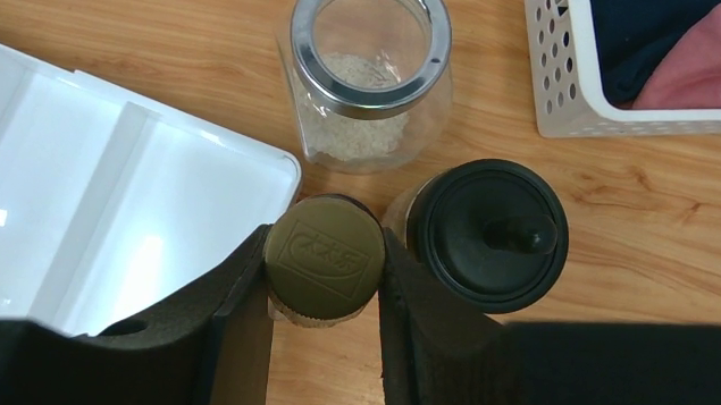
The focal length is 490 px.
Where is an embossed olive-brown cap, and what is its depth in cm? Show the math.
Pixel: (321, 266)
Endpoints: (324, 195), (324, 327)
Apparent size = 327 - 195 = 132 px
Physical size: about 3.1 cm
Depth = focal length * physical size / apparent size = 490 * 3.1 / 132 = 11.5 cm
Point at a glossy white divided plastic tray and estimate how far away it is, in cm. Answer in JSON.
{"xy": [40, 188], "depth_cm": 28.7}
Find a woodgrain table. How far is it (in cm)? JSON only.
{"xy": [664, 245], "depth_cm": 30.9}
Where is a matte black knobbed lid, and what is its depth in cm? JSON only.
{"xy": [488, 234], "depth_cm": 18.4}
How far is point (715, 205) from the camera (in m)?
0.315
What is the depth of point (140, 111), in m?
0.284
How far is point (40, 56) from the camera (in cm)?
30.2
